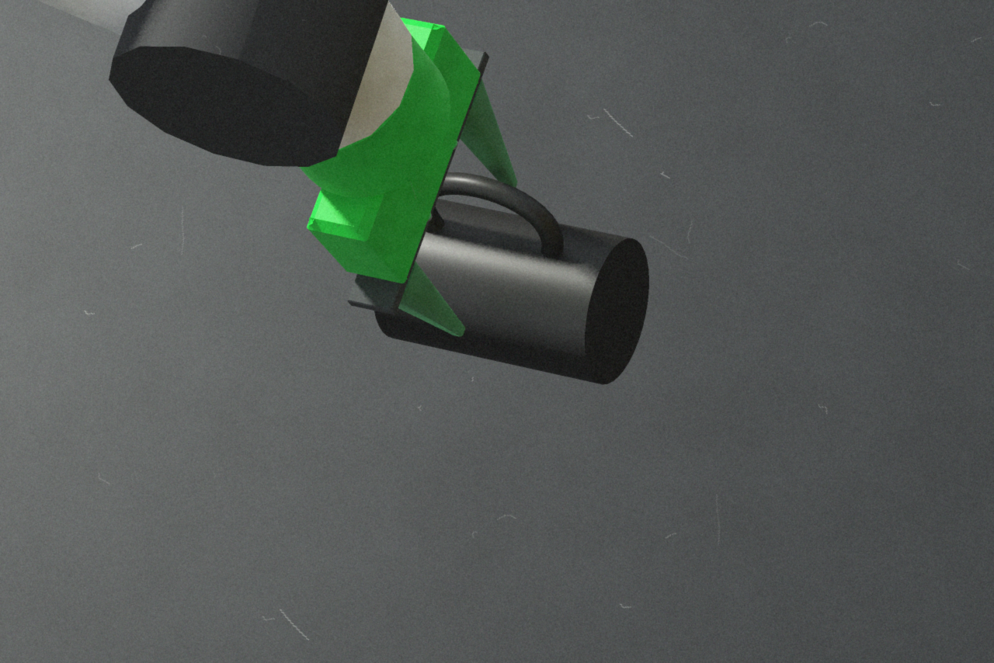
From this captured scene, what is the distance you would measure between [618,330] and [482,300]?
0.208ft

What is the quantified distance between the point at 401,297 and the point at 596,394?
0.388m

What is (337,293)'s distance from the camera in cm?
217.1

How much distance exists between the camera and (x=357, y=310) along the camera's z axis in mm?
2167

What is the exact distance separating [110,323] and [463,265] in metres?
0.356

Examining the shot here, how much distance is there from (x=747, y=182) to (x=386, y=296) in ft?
1.510

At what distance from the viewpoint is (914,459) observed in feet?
6.957

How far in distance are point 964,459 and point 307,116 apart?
2.041 feet

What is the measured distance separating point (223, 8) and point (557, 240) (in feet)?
1.014

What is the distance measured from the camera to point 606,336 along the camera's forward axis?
6.117 ft

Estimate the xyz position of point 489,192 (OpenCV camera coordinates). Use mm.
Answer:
(-3, -60, 1839)

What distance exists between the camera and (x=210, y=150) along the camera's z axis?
5.427ft

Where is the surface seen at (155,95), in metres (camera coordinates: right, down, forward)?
(-0.131, -0.091, 1.621)

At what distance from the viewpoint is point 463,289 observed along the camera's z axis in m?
1.865

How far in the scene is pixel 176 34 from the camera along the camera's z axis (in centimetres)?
157.7

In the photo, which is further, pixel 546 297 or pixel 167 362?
pixel 167 362

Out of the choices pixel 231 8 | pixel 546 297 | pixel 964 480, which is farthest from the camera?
pixel 964 480

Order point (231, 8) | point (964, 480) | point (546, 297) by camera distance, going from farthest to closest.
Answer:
point (964, 480), point (546, 297), point (231, 8)

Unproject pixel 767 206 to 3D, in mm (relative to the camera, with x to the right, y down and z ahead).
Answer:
(140, -65, 2179)

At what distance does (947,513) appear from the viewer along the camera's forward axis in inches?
83.01

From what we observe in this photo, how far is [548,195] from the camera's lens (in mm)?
2187

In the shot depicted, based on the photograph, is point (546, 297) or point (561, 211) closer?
point (546, 297)
